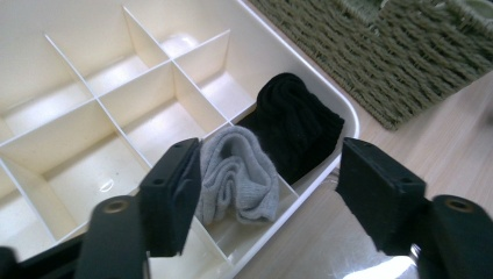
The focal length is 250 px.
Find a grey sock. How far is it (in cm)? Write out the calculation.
Location: (238, 174)
Edges: (237, 126), (237, 220)
Size in the image = 220 − 126 = 94 px
True size ≈ 5.1 cm
Distance = focal length × true size / size in the image = 250 × 5.1 / 94 = 13.6 cm
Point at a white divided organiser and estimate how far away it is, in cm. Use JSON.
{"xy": [74, 109], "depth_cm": 15.3}
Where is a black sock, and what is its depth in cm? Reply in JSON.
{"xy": [297, 122], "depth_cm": 15.4}
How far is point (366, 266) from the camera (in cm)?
19.9
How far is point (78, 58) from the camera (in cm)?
19.9
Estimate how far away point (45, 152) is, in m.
0.163
